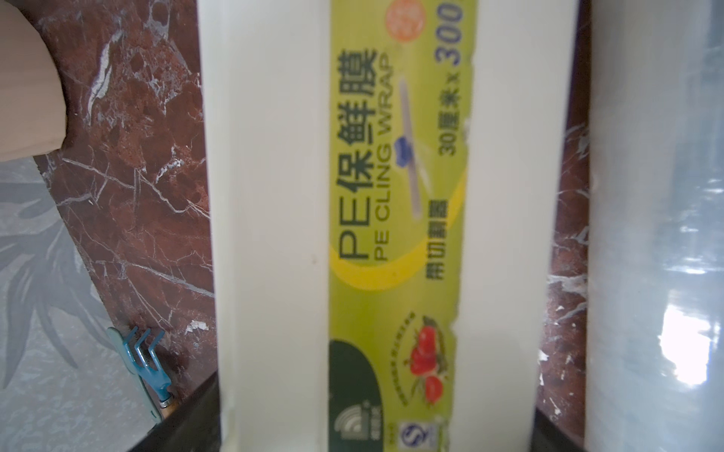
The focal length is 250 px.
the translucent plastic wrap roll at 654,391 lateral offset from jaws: 19 cm to the right
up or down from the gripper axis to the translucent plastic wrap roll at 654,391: down
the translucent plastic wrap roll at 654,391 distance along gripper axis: 4 cm
